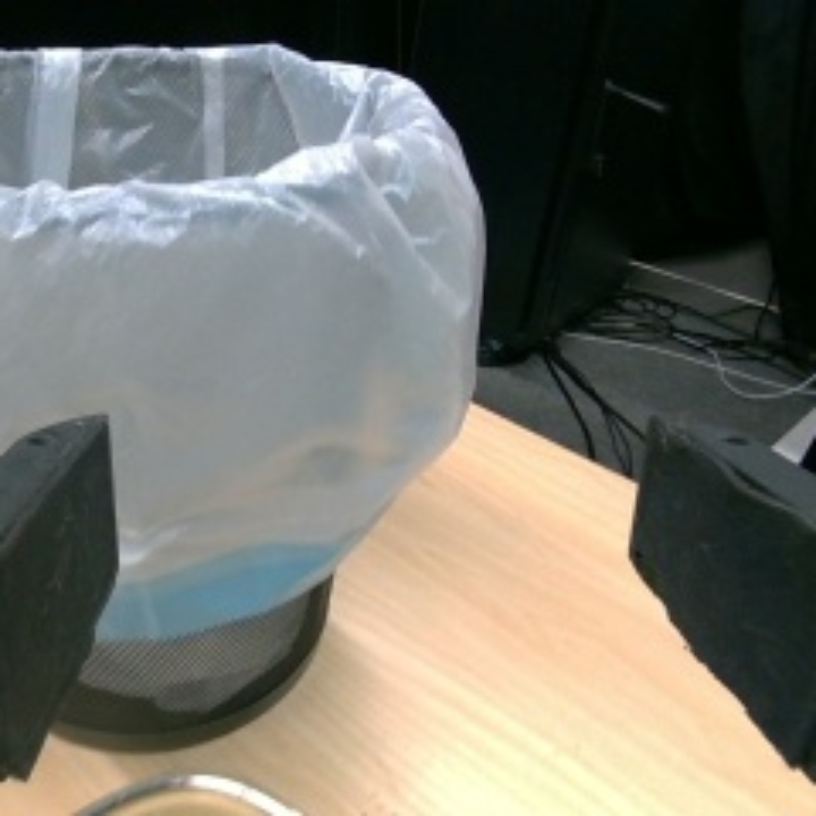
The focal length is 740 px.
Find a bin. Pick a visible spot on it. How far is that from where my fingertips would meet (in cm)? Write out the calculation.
Where the fingertips would meet: pixel (366, 450), depth ≈ 11.2 cm
Bin: pixel (151, 307), depth ≈ 18.3 cm
Forward = object depth - fingertip depth = 18.3 - 11.2 = 7.1 cm
Right of the fingertips ≈ -4.8 cm
Down from the fingertips ≈ -3.1 cm
Total distance = √(forward² + right² + down²) = √(7.1² + (-4.8)² + (-3.1)²) = 9.1 cm
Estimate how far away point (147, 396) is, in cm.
19.6
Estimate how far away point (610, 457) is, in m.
1.65
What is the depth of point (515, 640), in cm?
41.7
